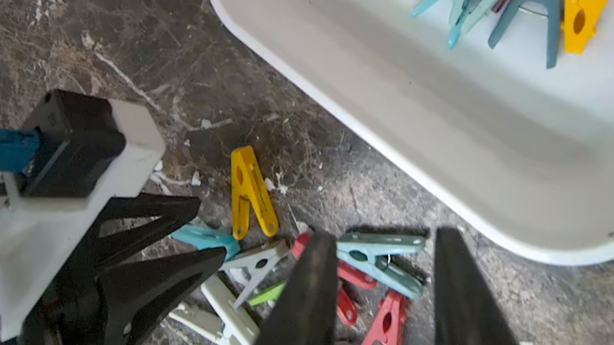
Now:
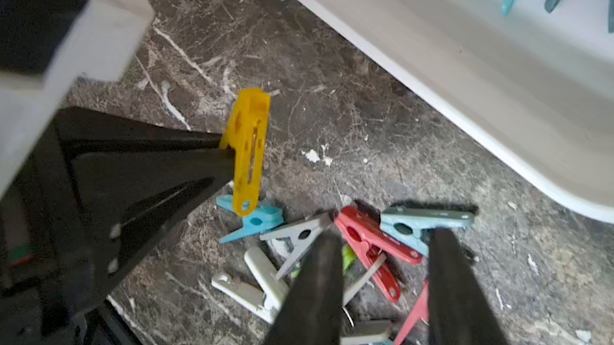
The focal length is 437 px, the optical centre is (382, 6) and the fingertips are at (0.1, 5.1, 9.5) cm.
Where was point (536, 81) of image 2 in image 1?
[480, 112]
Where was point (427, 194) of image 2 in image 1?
[380, 219]
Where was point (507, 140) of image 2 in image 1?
[446, 178]
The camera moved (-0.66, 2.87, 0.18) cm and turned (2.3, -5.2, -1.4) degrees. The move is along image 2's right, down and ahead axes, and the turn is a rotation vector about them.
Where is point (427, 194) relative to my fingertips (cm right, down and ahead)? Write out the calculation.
Match in image 1: (380, 219)
Lens distortion: small
Without the rotation = (380, 219) rotated by (-2.3, 5.2, 1.4) degrees = (415, 242)
Disparity in y = 242 - 194 = 48 px
Pixels from centre = 242 - 6 = 236 px
Depth = (focal length * move down - pixels from centre * move ahead) / disparity = (437 * 2.87 - 236 * 0.18) / 48 = (1254.19 - 42.48) / 48 = 1211.71 / 48 = 25.2 cm
Right of the camera ~ 2.6 cm
Down from the camera ~ 10.1 cm
Offset = (right, down, depth) - fingertips = (2.6, 10.1, 25.2) - (0.1, 5.1, 9.5) = (2.5, 5.0, 15.7) cm
Between the fingers? no
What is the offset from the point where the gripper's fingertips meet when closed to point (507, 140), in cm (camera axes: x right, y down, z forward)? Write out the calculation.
Match in image 1: (446, 178)
Lens distortion: small
Without the rotation = (446, 178) rotated by (-2.3, 5.2, 1.4) degrees = (484, 204)
Disparity in y = 204 - 140 = 64 px
Pixels from centre = 204 - 6 = 198 px
Depth = (focal length * move down - pixels from centre * move ahead) / disparity = (437 * 2.87 - 198 * 0.18) / 64 = (1254.19 - 35.64) / 64 = 1218.55 / 64 = 19.0 cm
Right of the camera ~ 5.4 cm
Down from the camera ~ 5.4 cm
Offset = (right, down, depth) - fingertips = (5.4, 5.4, 19.0) - (0.1, 5.1, 9.5) = (5.3, 0.3, 9.5) cm
Between the fingers? no
